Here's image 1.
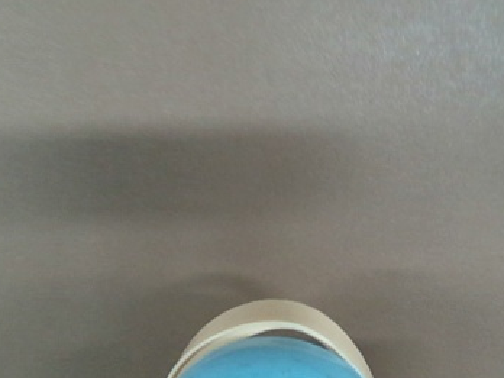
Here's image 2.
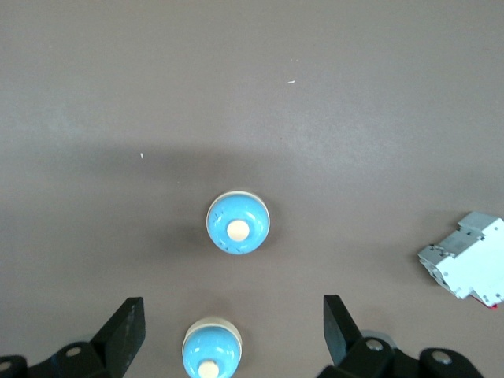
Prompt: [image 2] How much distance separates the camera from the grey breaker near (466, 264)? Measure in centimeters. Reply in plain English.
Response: Seen from the camera, the grey breaker near (466, 264) lies at a depth of 28.4 centimeters.

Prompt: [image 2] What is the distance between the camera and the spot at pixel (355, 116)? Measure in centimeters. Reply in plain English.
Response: In camera coordinates, the spot at pixel (355, 116) has a depth of 30.1 centimeters.

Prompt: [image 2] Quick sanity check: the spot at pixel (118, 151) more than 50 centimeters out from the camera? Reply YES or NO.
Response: NO

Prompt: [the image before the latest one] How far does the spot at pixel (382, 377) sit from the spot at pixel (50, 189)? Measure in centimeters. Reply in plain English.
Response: As the crow flies, the spot at pixel (50, 189) to the spot at pixel (382, 377) is 13.3 centimeters.

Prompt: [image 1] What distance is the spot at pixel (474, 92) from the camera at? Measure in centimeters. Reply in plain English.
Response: In camera coordinates, the spot at pixel (474, 92) has a depth of 17.6 centimeters.

